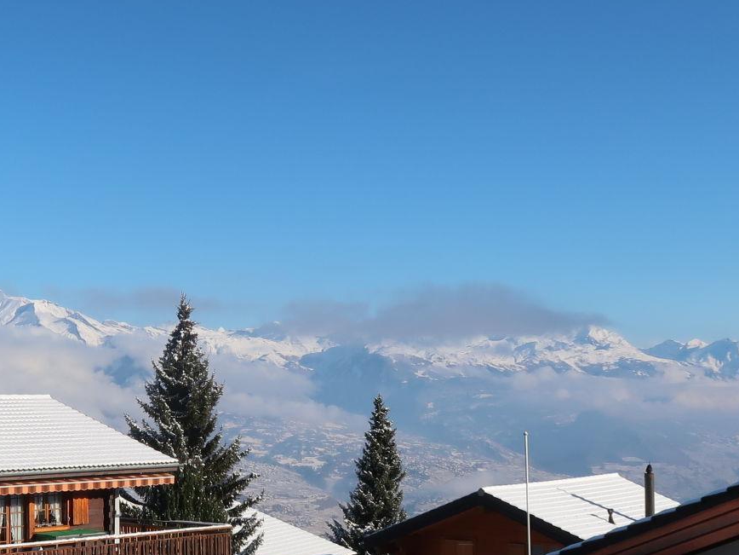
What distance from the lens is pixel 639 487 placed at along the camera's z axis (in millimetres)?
37736

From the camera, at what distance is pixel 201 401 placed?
47.6 m

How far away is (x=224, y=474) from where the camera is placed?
45.8 m

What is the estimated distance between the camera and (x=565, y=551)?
16139 mm

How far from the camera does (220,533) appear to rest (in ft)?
98.0

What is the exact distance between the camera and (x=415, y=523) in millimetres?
29213

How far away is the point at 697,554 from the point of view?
1511 centimetres
